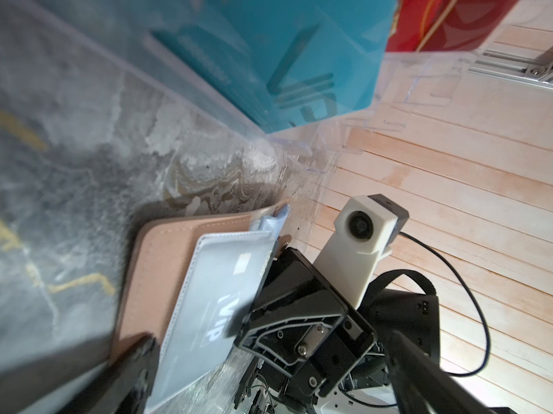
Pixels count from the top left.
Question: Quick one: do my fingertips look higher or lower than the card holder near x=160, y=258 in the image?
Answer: lower

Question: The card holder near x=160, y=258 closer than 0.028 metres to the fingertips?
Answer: nope

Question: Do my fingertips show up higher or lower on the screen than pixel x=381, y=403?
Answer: higher

